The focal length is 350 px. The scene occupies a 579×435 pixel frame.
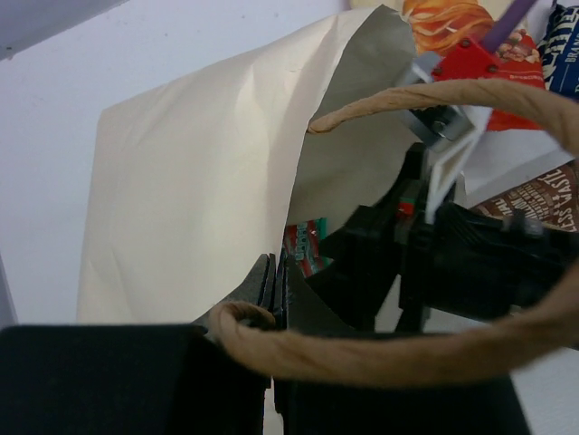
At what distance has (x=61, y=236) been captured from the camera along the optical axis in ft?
1.490

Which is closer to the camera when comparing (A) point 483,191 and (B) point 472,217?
(B) point 472,217

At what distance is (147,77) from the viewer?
46.5cm

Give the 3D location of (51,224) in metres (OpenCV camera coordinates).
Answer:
(-0.321, 0.005, 0.458)

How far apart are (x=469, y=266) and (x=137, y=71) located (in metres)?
0.474

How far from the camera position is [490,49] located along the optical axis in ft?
0.439

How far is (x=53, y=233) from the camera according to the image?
456 millimetres

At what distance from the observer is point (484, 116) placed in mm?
145

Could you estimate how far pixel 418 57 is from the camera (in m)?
0.144

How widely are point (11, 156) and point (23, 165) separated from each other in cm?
2.4

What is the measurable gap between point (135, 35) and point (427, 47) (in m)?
0.380

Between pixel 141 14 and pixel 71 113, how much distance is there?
0.543 ft

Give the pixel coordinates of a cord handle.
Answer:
[434, 95]

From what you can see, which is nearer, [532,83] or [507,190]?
[532,83]

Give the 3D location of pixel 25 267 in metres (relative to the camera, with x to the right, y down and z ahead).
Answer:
(-0.353, 0.062, 0.456)

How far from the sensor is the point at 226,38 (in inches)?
18.01

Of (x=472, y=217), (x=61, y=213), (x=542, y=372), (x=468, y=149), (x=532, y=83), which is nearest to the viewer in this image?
(x=468, y=149)

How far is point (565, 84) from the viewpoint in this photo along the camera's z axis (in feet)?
1.169
